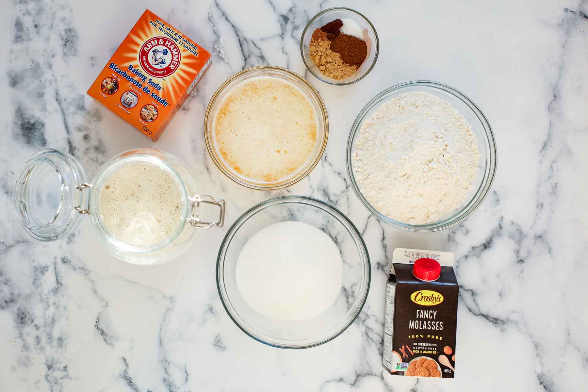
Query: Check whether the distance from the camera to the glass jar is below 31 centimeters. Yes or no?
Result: no
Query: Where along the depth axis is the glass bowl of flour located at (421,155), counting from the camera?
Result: 61.6 centimeters
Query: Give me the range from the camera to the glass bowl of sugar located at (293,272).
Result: 62.2 centimeters
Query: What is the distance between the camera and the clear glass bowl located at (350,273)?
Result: 67.6 centimeters
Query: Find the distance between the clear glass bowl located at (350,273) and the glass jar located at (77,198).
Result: 32.6 centimeters
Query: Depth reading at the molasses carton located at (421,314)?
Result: 63.6 centimeters
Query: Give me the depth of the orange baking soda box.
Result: 62.4 centimeters
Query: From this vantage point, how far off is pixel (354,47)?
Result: 64.0 centimeters
